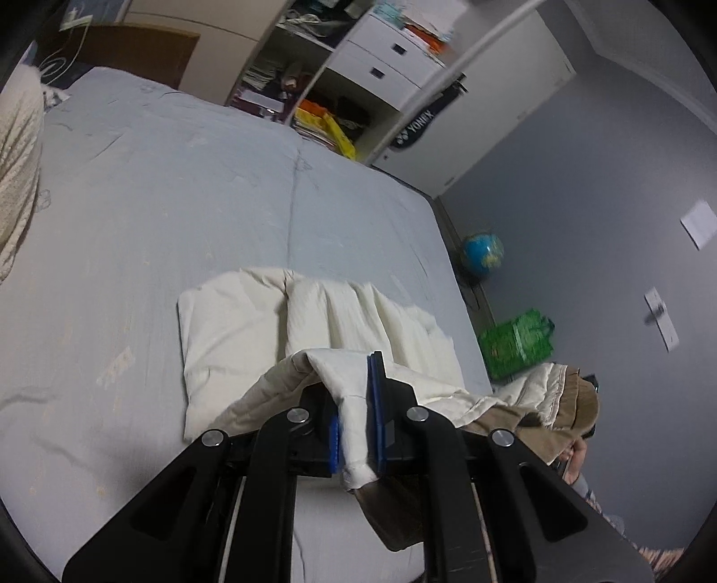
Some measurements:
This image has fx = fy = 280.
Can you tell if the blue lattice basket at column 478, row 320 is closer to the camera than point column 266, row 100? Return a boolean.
I can't spot any blue lattice basket.

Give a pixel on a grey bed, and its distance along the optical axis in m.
column 157, row 202, 0.38 metres

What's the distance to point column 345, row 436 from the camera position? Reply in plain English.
Roughly 0.09 metres.

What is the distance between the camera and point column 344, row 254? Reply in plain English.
Its depth is about 0.61 metres.

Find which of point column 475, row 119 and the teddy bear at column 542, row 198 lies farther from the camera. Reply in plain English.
The camera can't see the teddy bear from here.

